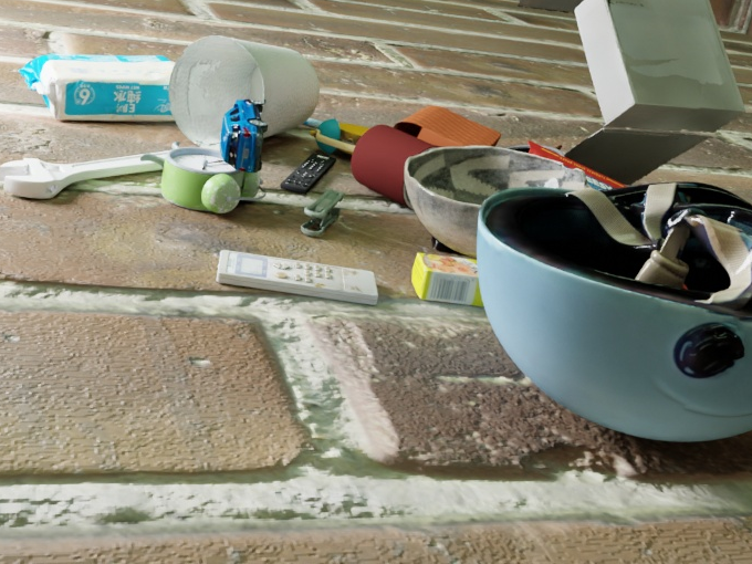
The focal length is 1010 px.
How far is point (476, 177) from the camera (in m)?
0.907
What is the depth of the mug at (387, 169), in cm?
112.8
